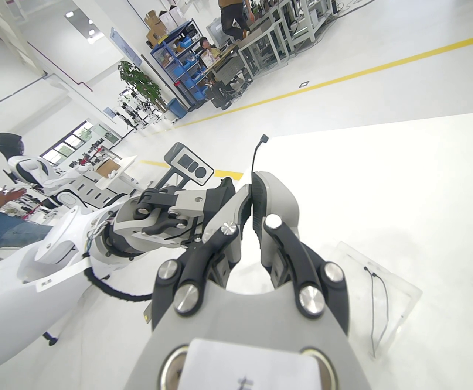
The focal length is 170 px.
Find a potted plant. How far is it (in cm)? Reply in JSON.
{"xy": [132, 75], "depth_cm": 432.9}
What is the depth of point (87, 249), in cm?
18.8
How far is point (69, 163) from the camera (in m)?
4.904
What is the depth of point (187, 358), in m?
0.043
